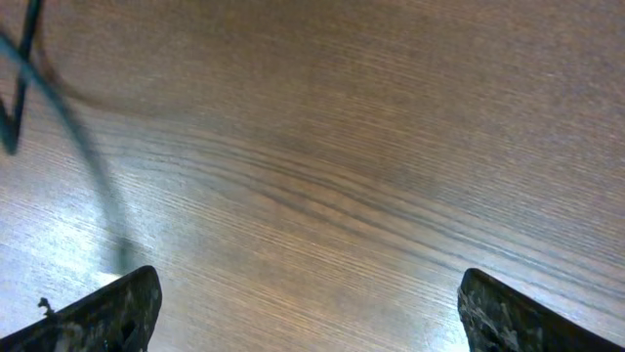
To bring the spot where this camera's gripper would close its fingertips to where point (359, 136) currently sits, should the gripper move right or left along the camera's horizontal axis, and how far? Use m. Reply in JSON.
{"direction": "right", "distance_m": 0.031}

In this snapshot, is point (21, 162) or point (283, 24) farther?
point (21, 162)

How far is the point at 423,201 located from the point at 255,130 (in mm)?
115

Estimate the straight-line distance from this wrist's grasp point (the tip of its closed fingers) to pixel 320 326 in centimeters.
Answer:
14.6

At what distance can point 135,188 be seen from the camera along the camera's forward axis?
0.230 meters

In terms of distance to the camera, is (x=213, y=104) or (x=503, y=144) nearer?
(x=503, y=144)

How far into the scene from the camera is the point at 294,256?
8.52 inches

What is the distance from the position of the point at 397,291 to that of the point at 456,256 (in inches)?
1.72

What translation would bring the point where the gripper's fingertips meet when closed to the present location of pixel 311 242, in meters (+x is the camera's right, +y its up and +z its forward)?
(0.001, -0.011, 0.118)

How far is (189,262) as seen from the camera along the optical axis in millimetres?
233

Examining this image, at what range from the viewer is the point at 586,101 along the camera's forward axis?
0.558 ft

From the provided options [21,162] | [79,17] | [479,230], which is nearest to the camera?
[479,230]

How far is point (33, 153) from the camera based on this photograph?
242mm

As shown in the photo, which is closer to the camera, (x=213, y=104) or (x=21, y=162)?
(x=213, y=104)

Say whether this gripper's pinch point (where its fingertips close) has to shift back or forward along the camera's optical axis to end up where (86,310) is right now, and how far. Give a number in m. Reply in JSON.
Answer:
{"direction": "back", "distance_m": 0.027}

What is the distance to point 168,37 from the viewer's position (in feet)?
0.678

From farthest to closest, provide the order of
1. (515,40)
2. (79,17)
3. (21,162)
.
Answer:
(21,162)
(79,17)
(515,40)

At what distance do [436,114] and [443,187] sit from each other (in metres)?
0.043

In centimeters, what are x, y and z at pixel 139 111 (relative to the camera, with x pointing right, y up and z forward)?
(-11.9, 4.4, 21.9)

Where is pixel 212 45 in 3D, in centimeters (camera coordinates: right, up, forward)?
(-6.2, 8.3, 20.2)

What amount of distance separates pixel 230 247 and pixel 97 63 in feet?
0.522

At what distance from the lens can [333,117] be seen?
0.196m

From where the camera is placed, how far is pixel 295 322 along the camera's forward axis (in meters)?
0.225

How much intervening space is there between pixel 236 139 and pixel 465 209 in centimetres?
15.0

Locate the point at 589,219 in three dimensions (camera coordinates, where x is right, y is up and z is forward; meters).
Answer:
(0.159, -0.026, 0.179)

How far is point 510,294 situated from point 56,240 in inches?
12.16

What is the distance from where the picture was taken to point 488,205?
188 millimetres
